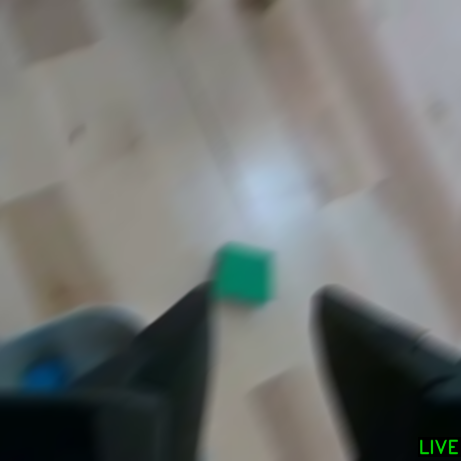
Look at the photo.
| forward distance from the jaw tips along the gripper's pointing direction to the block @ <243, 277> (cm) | 11.7 |
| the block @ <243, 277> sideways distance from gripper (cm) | 0.4 left |
